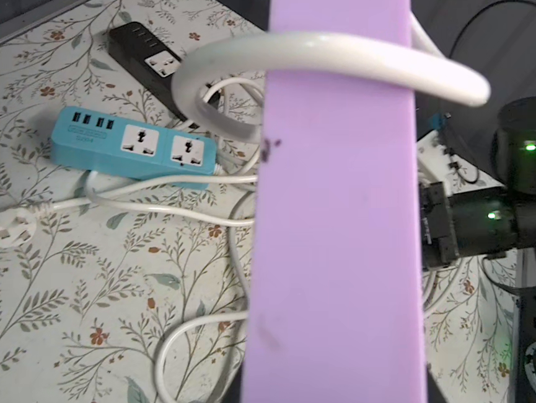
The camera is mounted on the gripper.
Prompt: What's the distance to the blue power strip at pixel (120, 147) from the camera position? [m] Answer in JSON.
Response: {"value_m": 0.429}

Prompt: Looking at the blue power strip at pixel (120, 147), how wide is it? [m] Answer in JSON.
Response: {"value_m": 0.058}

